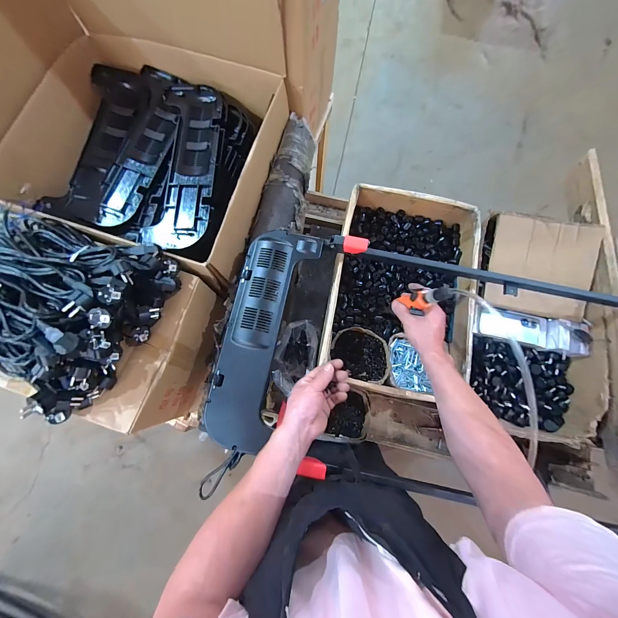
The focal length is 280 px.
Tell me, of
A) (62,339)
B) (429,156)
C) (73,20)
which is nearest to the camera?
(62,339)

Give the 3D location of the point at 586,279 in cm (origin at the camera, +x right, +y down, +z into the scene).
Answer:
(74.1, -8.0, 73.6)

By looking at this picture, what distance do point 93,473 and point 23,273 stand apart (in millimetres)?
1395

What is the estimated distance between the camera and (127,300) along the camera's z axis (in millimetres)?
528

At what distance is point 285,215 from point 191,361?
0.436 metres

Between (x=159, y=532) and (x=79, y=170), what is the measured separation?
1.658 m

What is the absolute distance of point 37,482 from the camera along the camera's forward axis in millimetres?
1318

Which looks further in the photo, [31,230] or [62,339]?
[31,230]

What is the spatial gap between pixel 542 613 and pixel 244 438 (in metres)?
0.459

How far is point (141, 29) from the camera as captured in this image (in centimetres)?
69.9

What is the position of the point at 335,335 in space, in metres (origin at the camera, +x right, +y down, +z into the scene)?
(0.072, 0.071, 0.746)

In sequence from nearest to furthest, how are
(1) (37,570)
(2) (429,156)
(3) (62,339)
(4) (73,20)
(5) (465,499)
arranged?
(3) (62,339) → (5) (465,499) → (4) (73,20) → (1) (37,570) → (2) (429,156)

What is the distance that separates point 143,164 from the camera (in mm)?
729

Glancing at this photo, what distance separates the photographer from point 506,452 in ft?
1.347

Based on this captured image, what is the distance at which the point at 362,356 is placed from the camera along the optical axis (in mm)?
747

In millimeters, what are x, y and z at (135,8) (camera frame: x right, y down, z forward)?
(-409, -709, 650)

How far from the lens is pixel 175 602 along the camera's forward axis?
333mm

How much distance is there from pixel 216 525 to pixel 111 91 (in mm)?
1069

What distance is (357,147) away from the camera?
69.53 inches

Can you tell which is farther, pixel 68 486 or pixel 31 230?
pixel 68 486

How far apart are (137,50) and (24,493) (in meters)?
1.874

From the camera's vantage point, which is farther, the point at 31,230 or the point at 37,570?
the point at 37,570

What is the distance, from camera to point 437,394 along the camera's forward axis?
508mm
